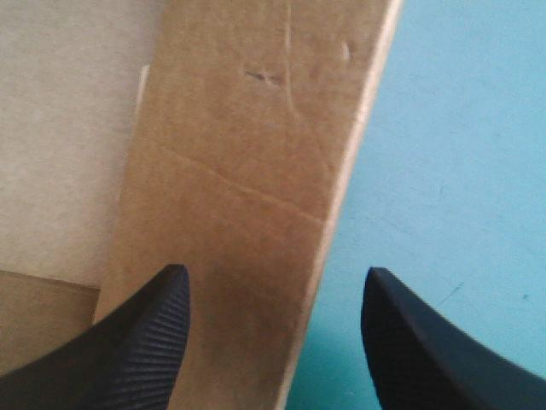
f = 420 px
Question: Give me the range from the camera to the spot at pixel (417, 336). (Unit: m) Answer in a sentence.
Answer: The spot at pixel (417, 336) appears at a camera distance of 0.084 m.

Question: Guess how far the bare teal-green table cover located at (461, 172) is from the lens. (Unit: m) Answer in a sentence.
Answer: The distance from the camera to the bare teal-green table cover located at (461, 172) is 0.215 m.

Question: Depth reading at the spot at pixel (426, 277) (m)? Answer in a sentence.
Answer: The spot at pixel (426, 277) lies at roughly 0.223 m from the camera.

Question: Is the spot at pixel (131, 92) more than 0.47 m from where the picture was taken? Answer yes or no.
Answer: No.

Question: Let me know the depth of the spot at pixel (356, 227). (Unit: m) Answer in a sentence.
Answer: Looking through the camera, the spot at pixel (356, 227) is about 0.217 m away.

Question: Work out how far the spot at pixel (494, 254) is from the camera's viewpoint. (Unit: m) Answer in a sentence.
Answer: The depth of the spot at pixel (494, 254) is 0.222 m.

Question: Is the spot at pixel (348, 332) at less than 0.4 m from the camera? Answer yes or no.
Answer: Yes.

